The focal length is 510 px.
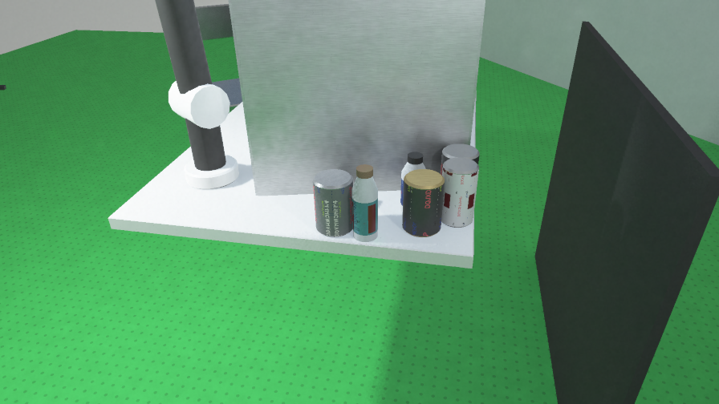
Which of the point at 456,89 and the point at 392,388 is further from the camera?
the point at 392,388

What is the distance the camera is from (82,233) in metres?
2.328

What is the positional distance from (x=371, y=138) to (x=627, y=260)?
58.3 centimetres

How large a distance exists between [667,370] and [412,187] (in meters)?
1.265

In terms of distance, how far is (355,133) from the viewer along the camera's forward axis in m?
1.026

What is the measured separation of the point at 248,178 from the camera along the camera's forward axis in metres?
1.160

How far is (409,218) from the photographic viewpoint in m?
0.933

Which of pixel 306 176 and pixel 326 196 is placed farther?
pixel 306 176

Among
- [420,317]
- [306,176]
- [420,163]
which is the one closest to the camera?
[420,163]

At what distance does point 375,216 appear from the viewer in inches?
36.16

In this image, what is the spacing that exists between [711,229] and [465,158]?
75.71 inches

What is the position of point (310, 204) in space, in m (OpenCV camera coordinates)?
(-0.102, 0.004, 1.057)

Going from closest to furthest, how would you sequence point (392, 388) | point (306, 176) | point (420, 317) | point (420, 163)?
point (420, 163) < point (306, 176) < point (392, 388) < point (420, 317)

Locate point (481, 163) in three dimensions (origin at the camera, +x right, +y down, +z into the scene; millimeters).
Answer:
(693, -222, 2880)

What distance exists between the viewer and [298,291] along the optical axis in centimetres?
196.0

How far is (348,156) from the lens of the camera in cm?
105.2

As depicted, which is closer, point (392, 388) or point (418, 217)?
point (418, 217)

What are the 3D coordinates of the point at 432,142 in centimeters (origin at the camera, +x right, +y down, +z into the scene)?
(15.0, -12.4, 104.5)

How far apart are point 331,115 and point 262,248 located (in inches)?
51.60

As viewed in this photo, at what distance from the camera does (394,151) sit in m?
1.052

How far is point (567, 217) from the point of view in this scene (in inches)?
62.85

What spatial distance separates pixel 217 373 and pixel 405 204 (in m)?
1.036

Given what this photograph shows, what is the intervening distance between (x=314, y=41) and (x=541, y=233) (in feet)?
4.698
